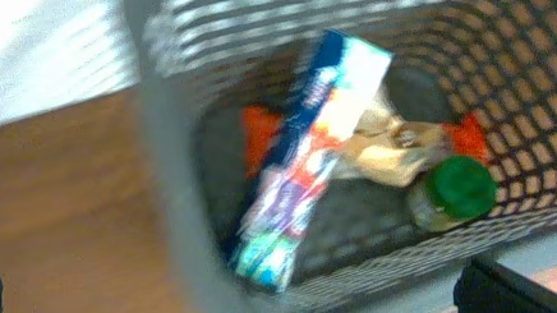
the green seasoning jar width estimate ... 6.3 cm
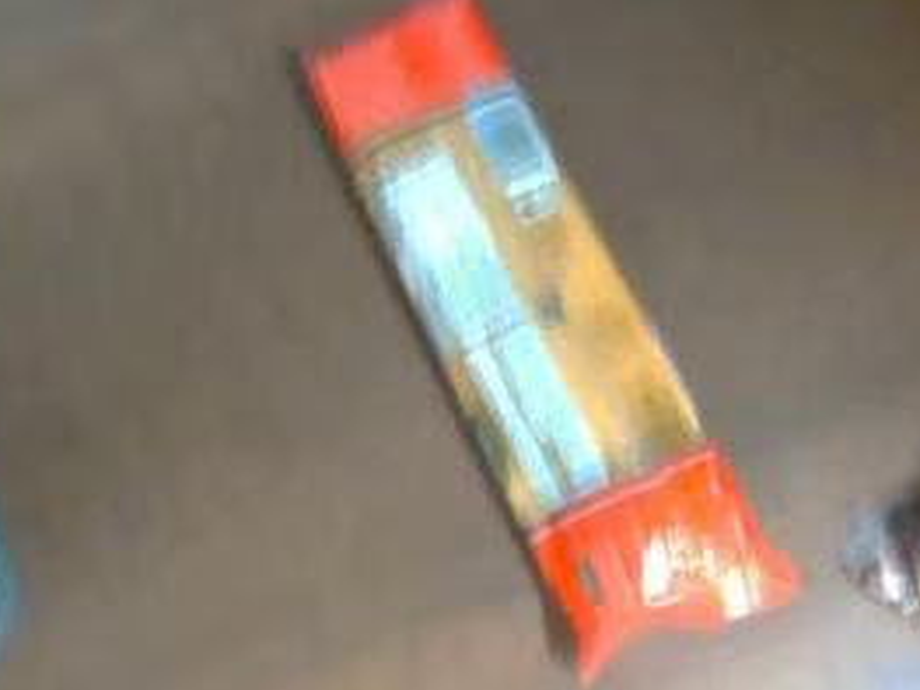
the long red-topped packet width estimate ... 8.5 cm
